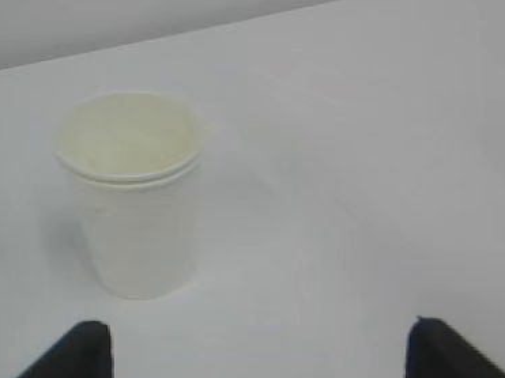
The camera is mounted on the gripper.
At full length, the cup measures close to 4 inches.
The cup is roughly 2 inches across.
